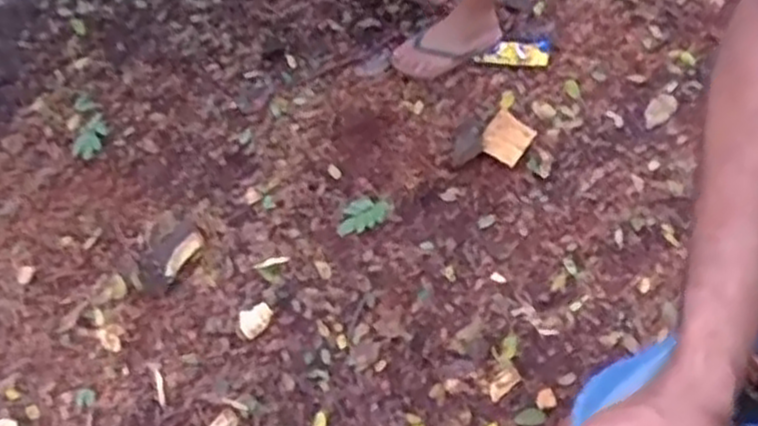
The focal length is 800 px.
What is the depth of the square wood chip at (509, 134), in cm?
160.7
